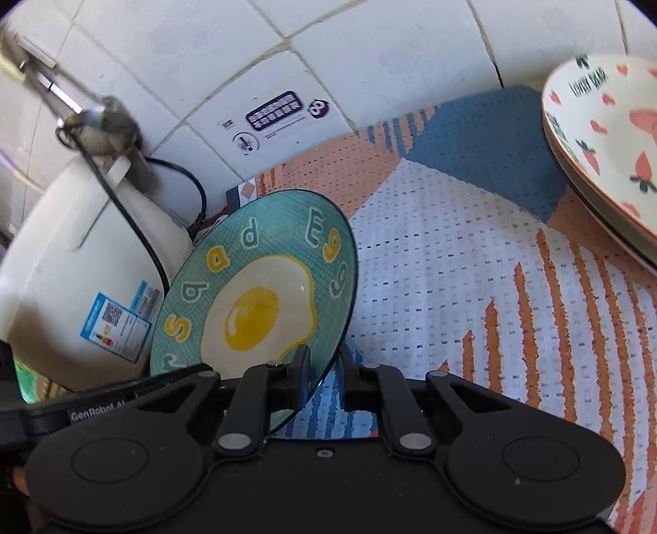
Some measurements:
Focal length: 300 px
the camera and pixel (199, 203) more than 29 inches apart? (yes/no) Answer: no
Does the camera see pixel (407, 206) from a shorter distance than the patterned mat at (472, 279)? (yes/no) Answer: no
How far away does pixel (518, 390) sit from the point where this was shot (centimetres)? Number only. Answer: 10.7
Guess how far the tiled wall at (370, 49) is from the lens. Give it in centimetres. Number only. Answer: 19.5
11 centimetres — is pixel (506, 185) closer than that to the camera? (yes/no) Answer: no
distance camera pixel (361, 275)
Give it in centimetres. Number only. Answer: 19.1
